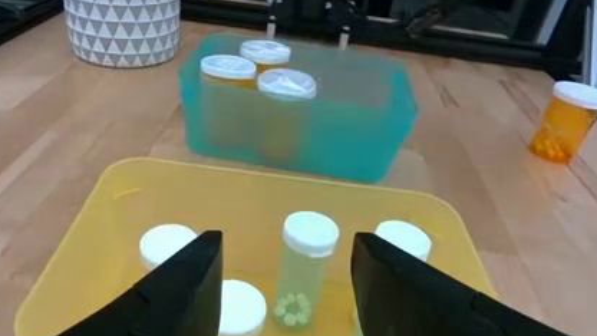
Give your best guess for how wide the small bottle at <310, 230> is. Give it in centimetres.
2.1 cm
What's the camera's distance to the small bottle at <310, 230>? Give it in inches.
8.9 in
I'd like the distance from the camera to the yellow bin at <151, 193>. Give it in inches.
10.3 in
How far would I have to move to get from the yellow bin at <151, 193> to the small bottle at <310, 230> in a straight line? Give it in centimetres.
9.4 cm
